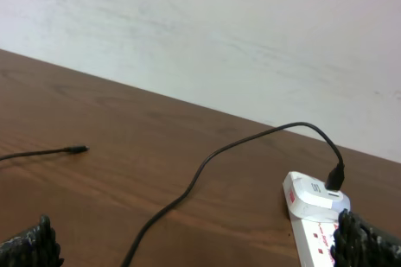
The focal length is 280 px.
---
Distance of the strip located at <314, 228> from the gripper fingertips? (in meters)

0.286

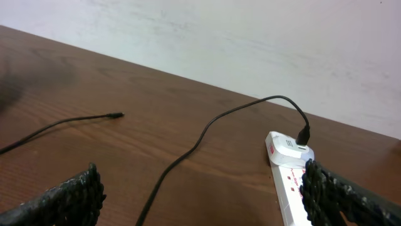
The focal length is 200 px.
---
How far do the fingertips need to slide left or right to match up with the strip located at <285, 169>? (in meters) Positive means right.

0.143

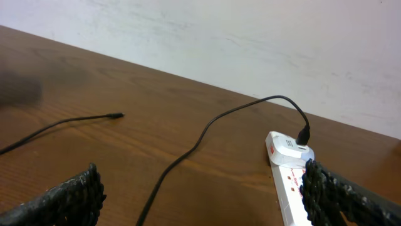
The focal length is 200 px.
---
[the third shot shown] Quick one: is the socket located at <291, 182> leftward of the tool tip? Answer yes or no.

no

